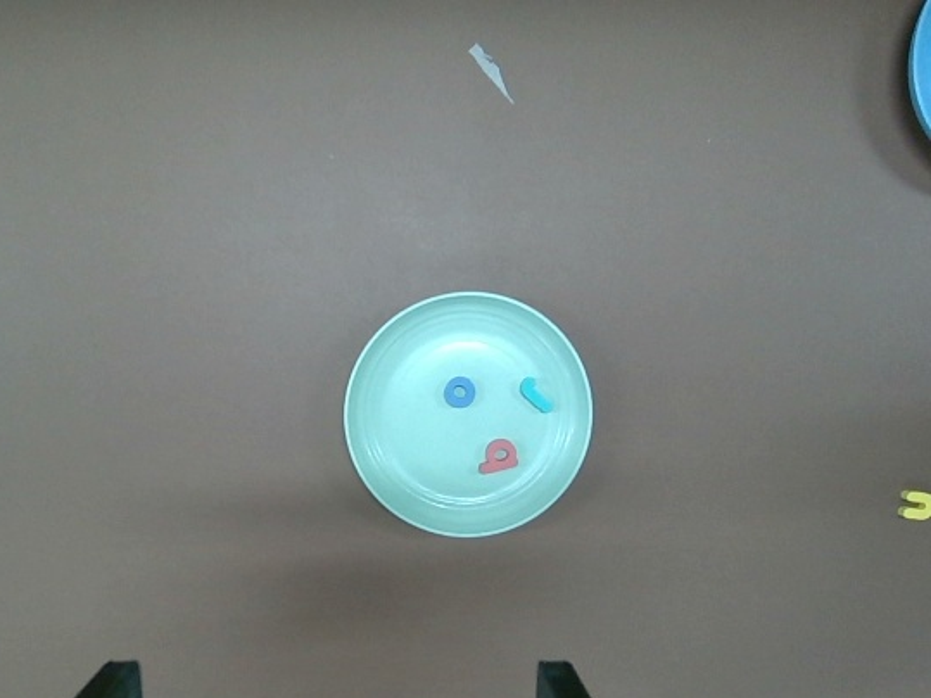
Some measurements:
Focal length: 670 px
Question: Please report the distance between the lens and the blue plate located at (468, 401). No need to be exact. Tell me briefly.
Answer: About 55 cm.

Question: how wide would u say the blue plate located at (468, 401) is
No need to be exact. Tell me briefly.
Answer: roughly 20 cm

